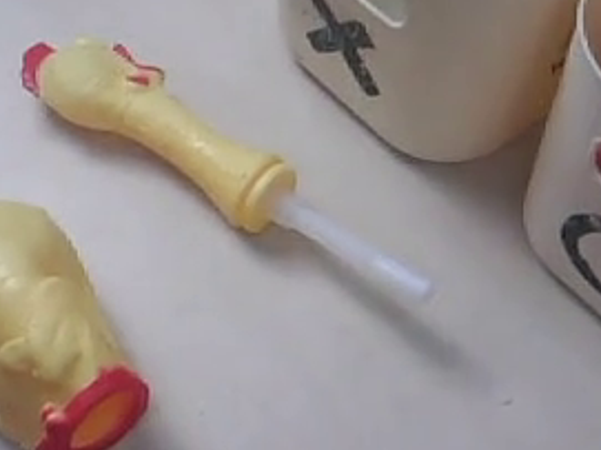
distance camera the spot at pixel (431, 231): 564 mm
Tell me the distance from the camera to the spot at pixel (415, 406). 507 mm
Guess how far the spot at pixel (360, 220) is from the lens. 565 mm
